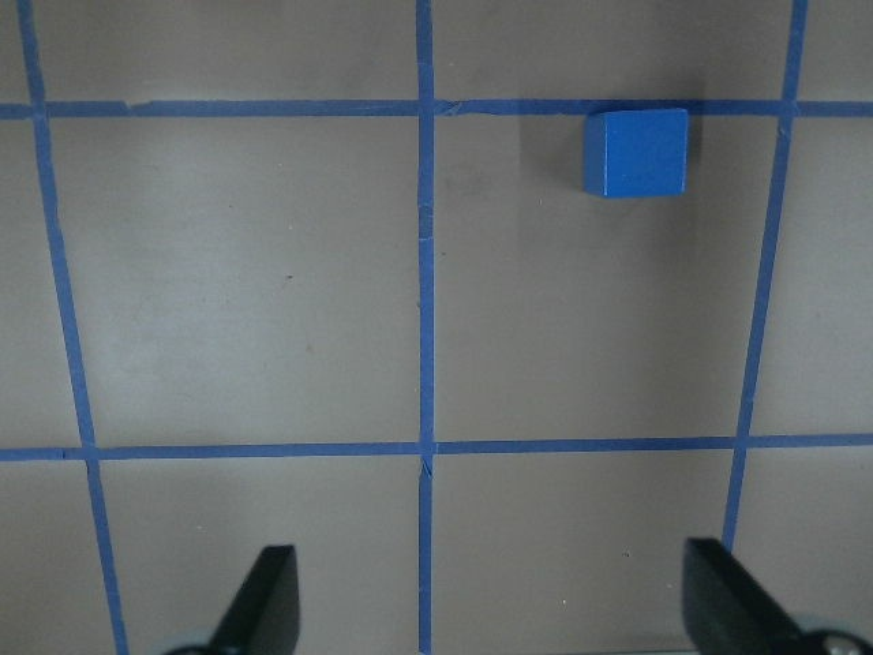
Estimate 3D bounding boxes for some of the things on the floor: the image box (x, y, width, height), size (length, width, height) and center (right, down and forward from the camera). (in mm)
blue cube: [584, 109, 105, 89]; [52, 49, 50]; [120, -108, 395] mm

